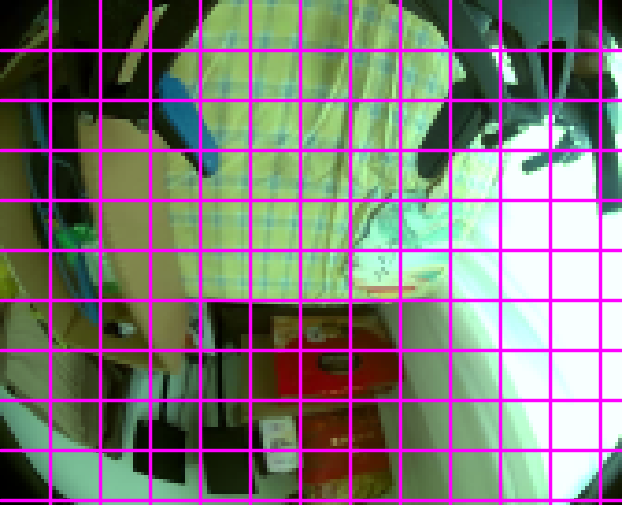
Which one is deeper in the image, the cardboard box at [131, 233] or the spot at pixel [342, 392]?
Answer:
The spot at pixel [342, 392].
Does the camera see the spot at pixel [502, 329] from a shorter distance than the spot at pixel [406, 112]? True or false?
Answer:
False.
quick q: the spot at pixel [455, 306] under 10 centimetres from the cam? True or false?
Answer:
False.
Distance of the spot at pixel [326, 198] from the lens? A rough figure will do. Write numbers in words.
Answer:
Twenty-six centimetres.
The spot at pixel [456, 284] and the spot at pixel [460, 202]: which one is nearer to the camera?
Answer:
The spot at pixel [460, 202].
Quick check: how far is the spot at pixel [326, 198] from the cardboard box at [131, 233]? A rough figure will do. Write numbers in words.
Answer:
Nineteen centimetres.
